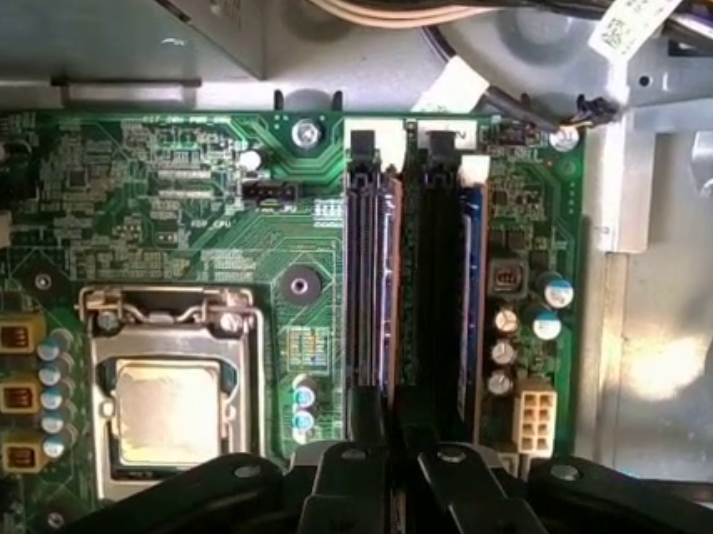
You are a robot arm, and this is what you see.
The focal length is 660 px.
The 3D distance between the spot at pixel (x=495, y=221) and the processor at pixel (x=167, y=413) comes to 11.0cm.
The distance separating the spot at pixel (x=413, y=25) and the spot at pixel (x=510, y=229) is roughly 6.3cm.
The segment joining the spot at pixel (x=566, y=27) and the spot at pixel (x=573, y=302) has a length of 8.1cm.
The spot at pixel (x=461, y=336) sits 17.2cm from the camera.
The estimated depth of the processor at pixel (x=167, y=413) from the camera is 19.3cm.
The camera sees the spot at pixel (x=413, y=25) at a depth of 17.9cm.
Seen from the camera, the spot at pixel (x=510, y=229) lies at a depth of 18.9cm.
